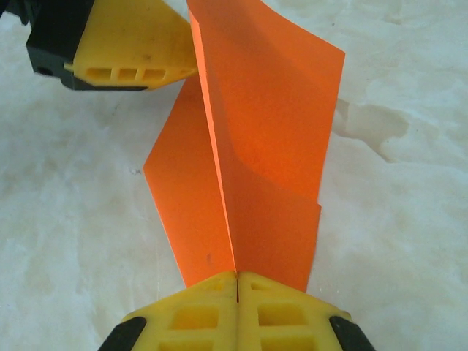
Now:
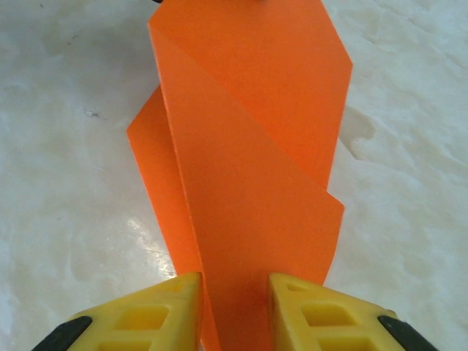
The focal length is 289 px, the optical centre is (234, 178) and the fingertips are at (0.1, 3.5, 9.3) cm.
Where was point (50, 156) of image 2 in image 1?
[110, 215]
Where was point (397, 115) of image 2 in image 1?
[435, 101]
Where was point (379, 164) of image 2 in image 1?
[416, 162]
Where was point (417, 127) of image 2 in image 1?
[463, 108]
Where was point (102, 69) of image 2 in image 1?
[139, 129]
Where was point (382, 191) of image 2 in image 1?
[424, 193]
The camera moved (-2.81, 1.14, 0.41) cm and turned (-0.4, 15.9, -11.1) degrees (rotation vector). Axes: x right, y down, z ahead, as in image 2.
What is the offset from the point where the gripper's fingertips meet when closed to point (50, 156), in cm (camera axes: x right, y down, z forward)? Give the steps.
Match in image 1: (110, 215)
Lens distortion: small
With the camera's turn undone = (110, 215) rotated by (0.4, -15.9, 11.1) degrees = (-6, 182)
Parallax in x = -6 - 50 = -56 px
Pixels from centre = -6 - 234 = -240 px
Depth = (focal length * move right - pixels from centre * move ahead) / parallax = (289 * (-2.81) - (-240) * 0.41) / (-56) = (-812.09 - (-98.4)) / (-56) = -713.69 / (-56) = 12.7 cm
Right of the camera = (x - centre x) * depth / focal length = (50 - 234) * 12.7 / 289 = -8.1 cm
Down from the camera = (y - centre y) * depth / focal length = (156 - 178) * 12.7 / 289 = -1.0 cm
Offset = (right, down, depth) - fingertips = (-8.1, -1.0, 12.7) - (0.1, 3.5, 9.3) = (-8.2, -4.5, 3.4) cm
Is that point where the fingertips would close? no
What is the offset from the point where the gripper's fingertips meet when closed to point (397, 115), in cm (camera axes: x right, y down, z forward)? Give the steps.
Match in image 1: (435, 101)
Lens distortion: small
With the camera's turn undone = (435, 101) rotated by (0.4, -15.9, 11.1) degrees = (343, 137)
Parallax in x = 343 - 397 = -54 px
Pixels from centre = 343 - 234 = 109 px
Depth = (focal length * move right - pixels from centre * move ahead) / parallax = (289 * (-2.81) - 109 * 0.41) / (-54) = (-812.09 - 44.69) / (-54) = -856.78 / (-54) = 15.9 cm
Right of the camera = (x - centre x) * depth / focal length = (397 - 234) * 15.9 / 289 = 9.0 cm
Down from the camera = (y - centre y) * depth / focal length = (115 - 178) * 15.9 / 289 = -3.5 cm
Offset = (right, down, depth) - fingertips = (9.0, -3.5, 15.9) - (0.1, 3.5, 9.3) = (8.9, -7.0, 6.6) cm
Is that point where the fingertips would close? no
